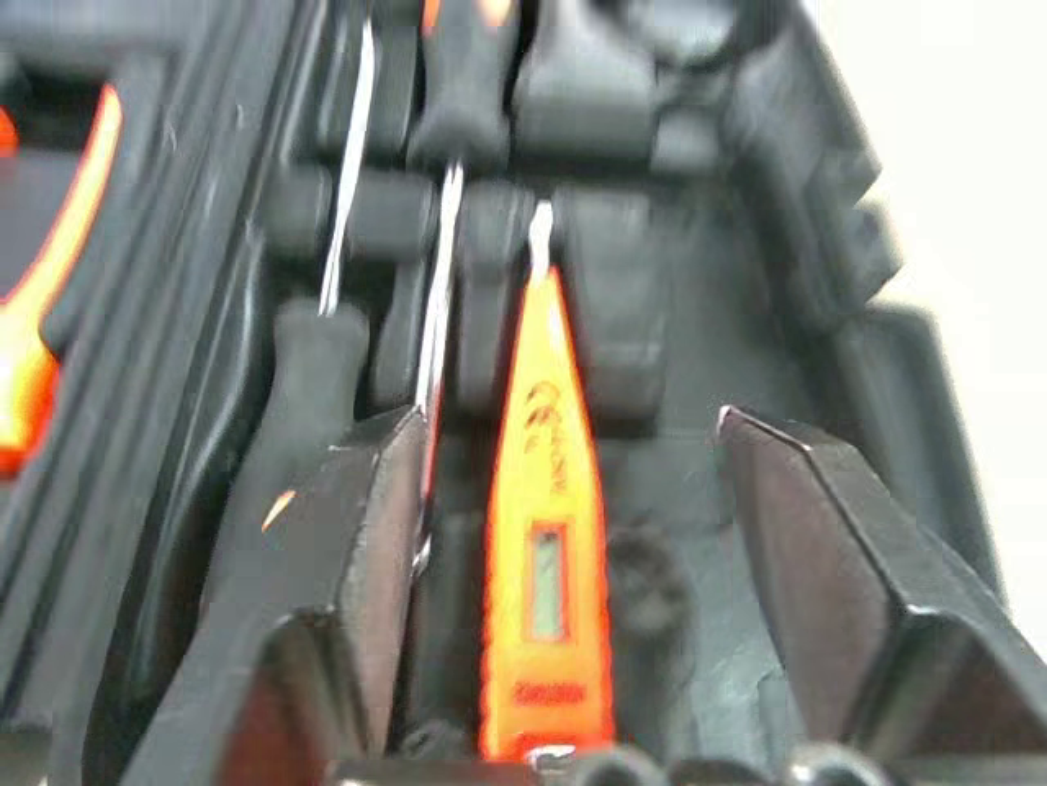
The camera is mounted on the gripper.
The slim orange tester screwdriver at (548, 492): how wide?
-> 1.8 cm
